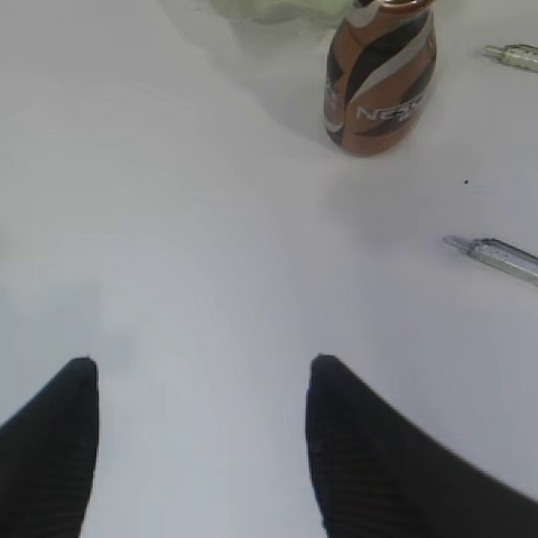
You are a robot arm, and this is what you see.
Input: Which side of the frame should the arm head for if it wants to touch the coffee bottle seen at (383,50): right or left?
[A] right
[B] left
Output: A
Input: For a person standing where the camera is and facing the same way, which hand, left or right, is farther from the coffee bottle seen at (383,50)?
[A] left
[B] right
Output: A
